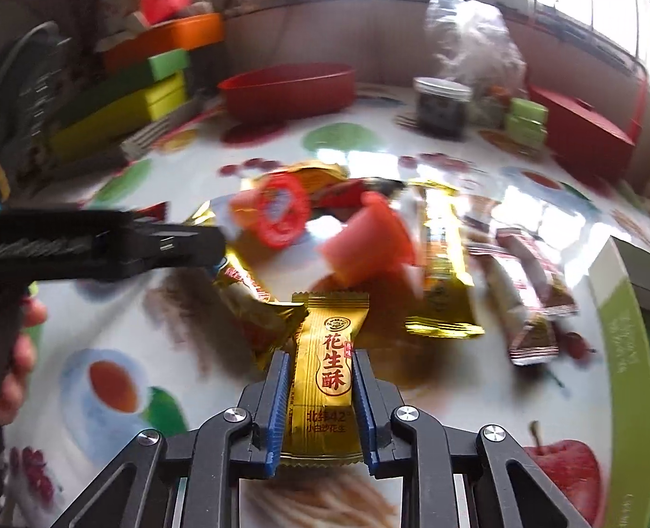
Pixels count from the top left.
Check which of pixel (x=87, y=154) and pixel (x=444, y=93) is farther from the camera.
Answer:
pixel (x=87, y=154)
Please verify whether the lens is less than 30 cm from pixel (x=439, y=289). (yes/no)
Answer:
yes
Could you estimate how far pixel (x=522, y=304) is from the camera? No need to be exact.
Answer:
12 cm
